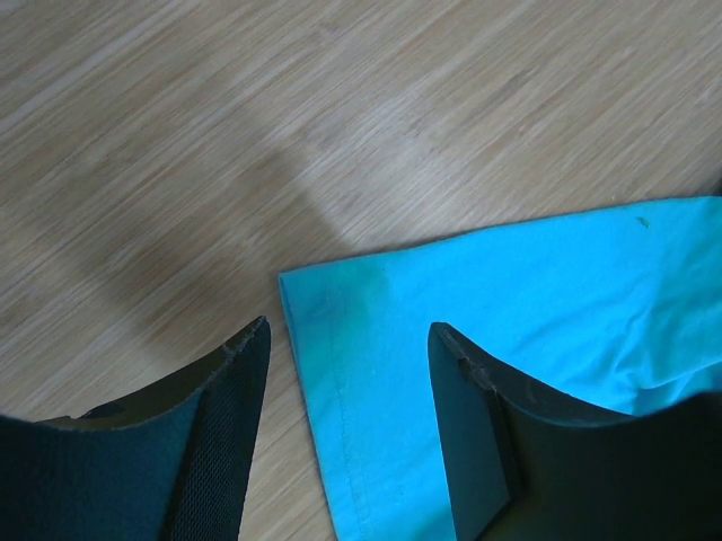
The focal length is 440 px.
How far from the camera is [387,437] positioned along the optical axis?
0.646 ft

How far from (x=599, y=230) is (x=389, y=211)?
11.2 centimetres

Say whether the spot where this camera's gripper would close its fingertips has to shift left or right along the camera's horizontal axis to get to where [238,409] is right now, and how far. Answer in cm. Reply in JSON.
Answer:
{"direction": "left", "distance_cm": 2.7}

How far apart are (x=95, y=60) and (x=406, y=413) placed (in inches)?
6.77

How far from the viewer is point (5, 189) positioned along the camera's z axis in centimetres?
12.4

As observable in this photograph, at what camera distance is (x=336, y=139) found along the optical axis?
15.5cm

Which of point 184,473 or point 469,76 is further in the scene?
point 469,76

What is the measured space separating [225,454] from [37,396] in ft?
0.285

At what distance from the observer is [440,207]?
17.7cm

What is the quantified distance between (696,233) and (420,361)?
0.555 ft

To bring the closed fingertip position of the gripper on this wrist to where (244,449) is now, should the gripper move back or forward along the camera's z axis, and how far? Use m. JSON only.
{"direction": "back", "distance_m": 0.036}

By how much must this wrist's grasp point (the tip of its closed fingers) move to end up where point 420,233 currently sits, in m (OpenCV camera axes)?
(0.026, -0.034, 0.028)

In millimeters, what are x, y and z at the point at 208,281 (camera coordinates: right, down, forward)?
(-53, 3, 151)

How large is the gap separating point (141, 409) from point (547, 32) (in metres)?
0.191

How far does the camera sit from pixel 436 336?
134 millimetres

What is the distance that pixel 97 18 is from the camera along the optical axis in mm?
121

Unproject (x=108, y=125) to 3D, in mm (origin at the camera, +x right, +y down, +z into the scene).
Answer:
(-74, -43, 129)

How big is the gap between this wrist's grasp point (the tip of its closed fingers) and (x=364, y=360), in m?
0.038

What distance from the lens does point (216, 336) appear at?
0.157 meters

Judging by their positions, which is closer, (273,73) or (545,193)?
(273,73)

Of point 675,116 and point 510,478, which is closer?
point 510,478

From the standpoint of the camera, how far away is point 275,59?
141 mm

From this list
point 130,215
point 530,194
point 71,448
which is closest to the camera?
point 71,448

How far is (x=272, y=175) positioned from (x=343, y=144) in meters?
0.027

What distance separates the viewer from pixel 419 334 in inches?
7.43

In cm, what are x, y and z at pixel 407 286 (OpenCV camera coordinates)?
(1.9, 0.6, 18.1)

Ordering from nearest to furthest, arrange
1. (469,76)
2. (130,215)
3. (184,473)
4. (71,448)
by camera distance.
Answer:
(71,448) < (184,473) < (130,215) < (469,76)
